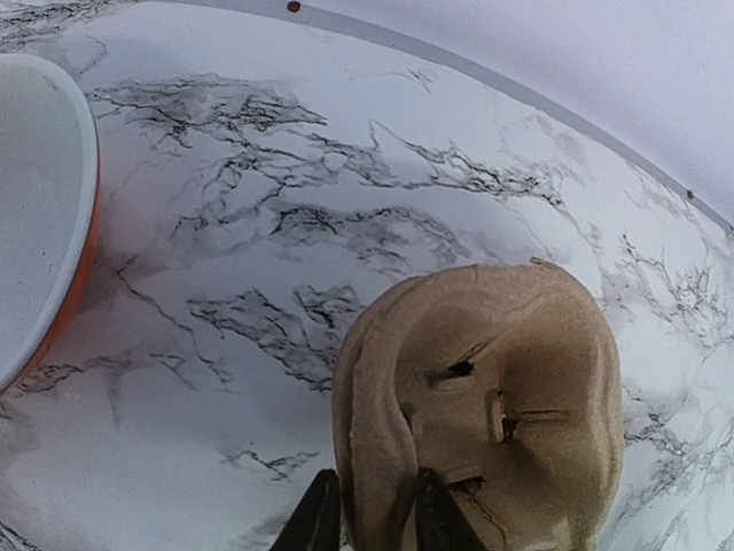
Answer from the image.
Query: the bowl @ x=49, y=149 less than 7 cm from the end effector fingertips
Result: No
